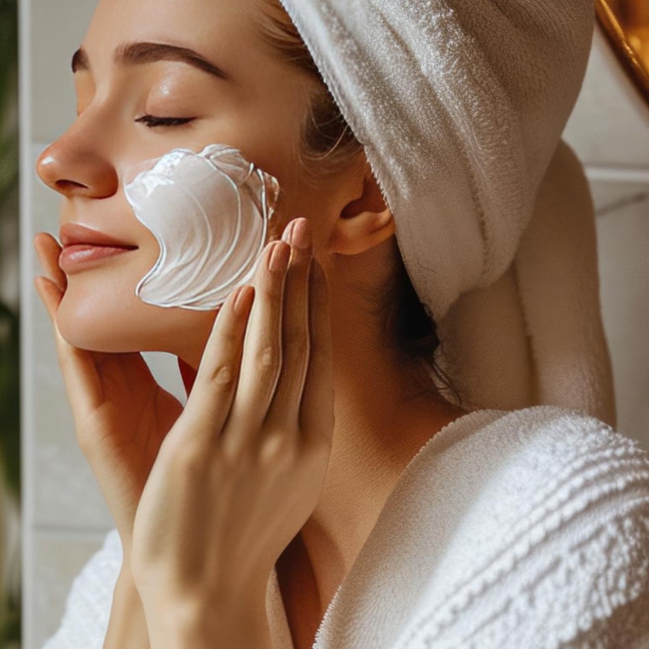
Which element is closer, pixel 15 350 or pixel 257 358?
pixel 257 358

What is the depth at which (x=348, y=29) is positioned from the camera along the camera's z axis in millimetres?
682

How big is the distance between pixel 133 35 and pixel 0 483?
726 mm

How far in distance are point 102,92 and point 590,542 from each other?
0.37 meters

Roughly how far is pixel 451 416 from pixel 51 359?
39 cm

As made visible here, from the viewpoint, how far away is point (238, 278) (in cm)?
69

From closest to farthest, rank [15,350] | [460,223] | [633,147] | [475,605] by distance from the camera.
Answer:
[475,605]
[460,223]
[633,147]
[15,350]

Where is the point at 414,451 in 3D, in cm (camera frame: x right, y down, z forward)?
(6, 8, 78)

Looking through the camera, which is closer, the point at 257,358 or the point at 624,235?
the point at 257,358

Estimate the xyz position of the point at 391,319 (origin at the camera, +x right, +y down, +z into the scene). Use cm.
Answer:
(4, 0, 82)

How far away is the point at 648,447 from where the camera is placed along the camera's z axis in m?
1.01

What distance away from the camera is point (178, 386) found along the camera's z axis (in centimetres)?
102

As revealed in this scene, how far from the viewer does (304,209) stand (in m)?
0.72

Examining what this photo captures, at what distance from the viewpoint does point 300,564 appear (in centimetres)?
85

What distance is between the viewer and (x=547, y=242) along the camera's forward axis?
32.1 inches

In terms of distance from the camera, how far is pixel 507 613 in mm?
624

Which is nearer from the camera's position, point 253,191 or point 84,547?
point 253,191

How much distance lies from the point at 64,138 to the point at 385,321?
0.81 ft

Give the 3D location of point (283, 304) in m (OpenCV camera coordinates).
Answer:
(-0.02, -0.01, 0.66)

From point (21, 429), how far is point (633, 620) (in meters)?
0.69

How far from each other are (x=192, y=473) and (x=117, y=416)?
0.16 meters

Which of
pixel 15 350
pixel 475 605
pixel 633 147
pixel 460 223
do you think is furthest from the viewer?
pixel 15 350

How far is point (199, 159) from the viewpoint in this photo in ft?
2.22
